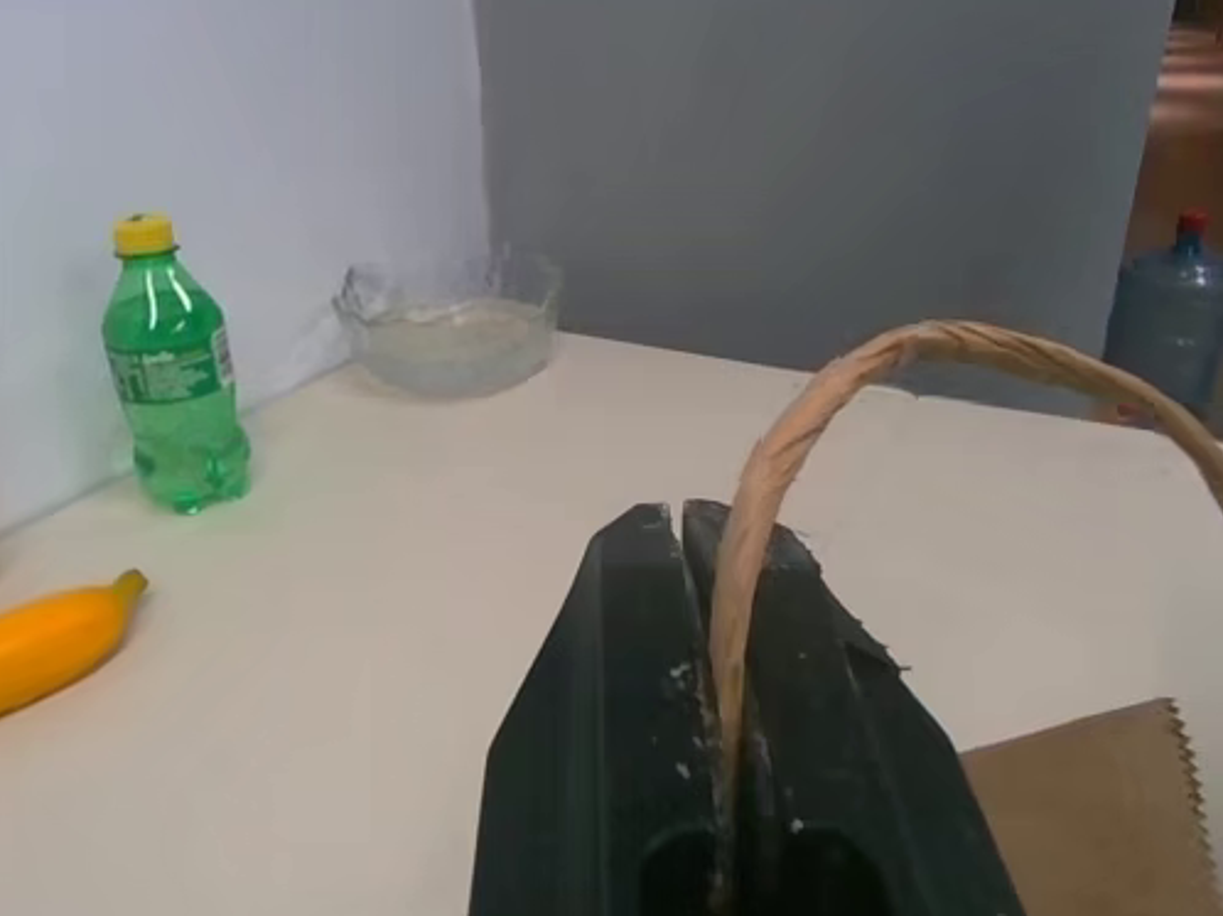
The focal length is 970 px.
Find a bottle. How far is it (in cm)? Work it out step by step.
Position in the image: (165, 337)
Opposite edges: (135, 218), (207, 504)
Size in the image = √((207 − 135)² + (504 − 218)²) = 295 px
Actual size ≈ 16.0 cm
Distance = focal length × actual size ÷ size in the image = 970 × 16.0 ÷ 295 = 52.6 cm
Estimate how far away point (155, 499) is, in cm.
55.0
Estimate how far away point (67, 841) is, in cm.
33.7
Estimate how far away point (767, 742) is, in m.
0.06
